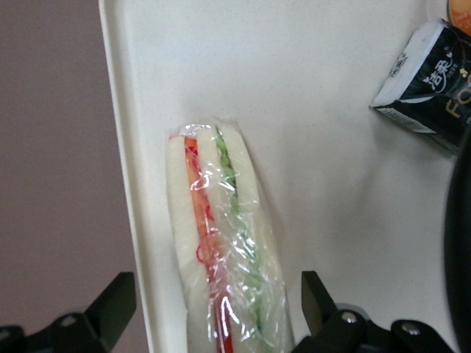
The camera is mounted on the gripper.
Question: So is the tray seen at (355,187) left of the fingers, or right of them?
Answer: Right

Question: How far ahead, along the approach direction, is the tray from the gripper fingers?
Answer: Approx. 46 mm

Question: wrist view, fingers at the tray, up or down?
Answer: Up

